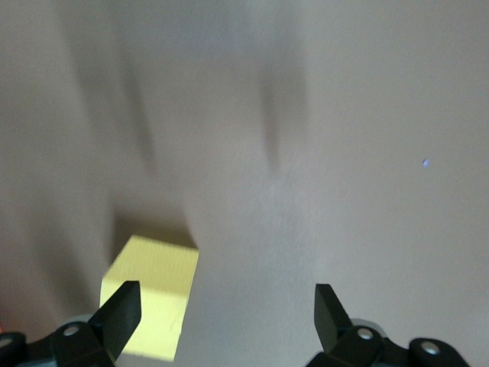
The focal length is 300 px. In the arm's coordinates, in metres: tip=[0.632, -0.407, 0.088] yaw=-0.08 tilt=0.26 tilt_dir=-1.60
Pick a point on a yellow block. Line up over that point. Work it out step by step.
Yellow block: pixel (163, 267)
Where the gripper would land: (232, 222)
Gap right in the picture ~ -0.054 m
Gap up in the picture ~ -0.022 m
Picture right, in the arm's axes = (cos(yaw), sin(yaw)) = (cos(-0.08), sin(-0.08)) = (0.997, -0.080)
Picture up, in the arm's axes = (-sin(yaw), cos(yaw)) = (0.080, 0.997)
Move = gap right * picture right + gap up * picture up = -0.054 * (0.997, -0.080) + (-0.022) * (0.080, 0.997) = (-0.056, -0.018) m
Goal = tip + move = (0.632, -0.407) + (-0.056, -0.018) = (0.576, -0.425) m
Distance to move = sqrt((-0.056)**2 + (-0.018)**2) = 0.059 m
Lined up before moving (within 0.02 m)? 0.059 >= 0.02, so no
